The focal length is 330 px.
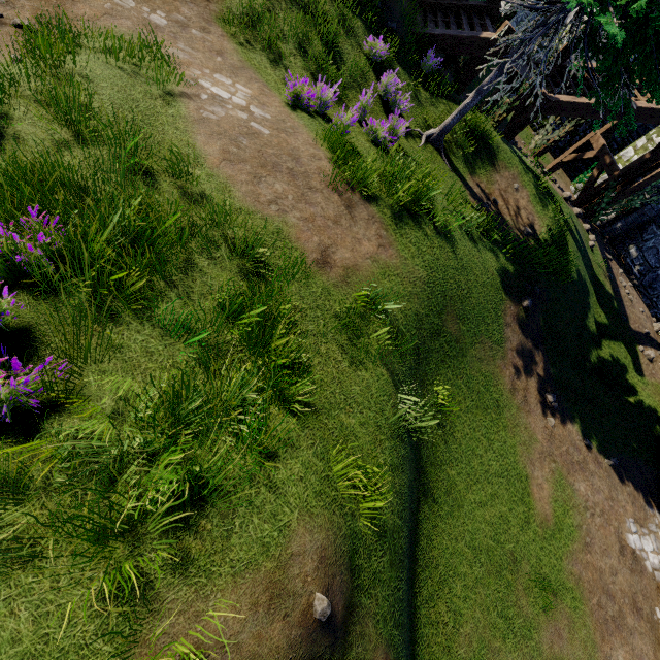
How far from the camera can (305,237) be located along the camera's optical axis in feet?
15.7

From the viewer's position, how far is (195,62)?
6152 millimetres

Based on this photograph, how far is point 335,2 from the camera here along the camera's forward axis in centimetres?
858

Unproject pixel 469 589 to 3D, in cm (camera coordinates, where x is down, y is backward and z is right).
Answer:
(399, -507, 215)

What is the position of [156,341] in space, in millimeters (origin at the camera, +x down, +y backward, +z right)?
(118, -3275, -1725)

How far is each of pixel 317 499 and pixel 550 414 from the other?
7.28 metres

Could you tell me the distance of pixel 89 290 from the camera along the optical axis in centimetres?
314

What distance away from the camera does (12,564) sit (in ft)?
7.10

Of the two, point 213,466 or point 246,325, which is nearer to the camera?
point 213,466

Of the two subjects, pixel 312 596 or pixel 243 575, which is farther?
pixel 312 596

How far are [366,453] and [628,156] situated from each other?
870 inches

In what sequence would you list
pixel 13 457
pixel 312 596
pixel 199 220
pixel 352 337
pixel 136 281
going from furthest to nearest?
pixel 352 337 > pixel 199 220 > pixel 136 281 > pixel 312 596 > pixel 13 457

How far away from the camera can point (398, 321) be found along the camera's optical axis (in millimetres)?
5406

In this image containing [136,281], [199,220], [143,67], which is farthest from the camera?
[143,67]

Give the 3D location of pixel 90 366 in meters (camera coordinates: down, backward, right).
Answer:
(0.32, -2.88, -2.09)

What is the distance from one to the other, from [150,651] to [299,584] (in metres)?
1.04

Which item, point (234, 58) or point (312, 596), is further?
point (234, 58)

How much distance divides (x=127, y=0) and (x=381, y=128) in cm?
536

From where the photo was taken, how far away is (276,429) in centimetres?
336

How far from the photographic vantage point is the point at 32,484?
7.83 ft

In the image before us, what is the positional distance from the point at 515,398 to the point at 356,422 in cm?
525

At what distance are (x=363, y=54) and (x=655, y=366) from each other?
13.8 metres

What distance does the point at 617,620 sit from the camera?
6.21m
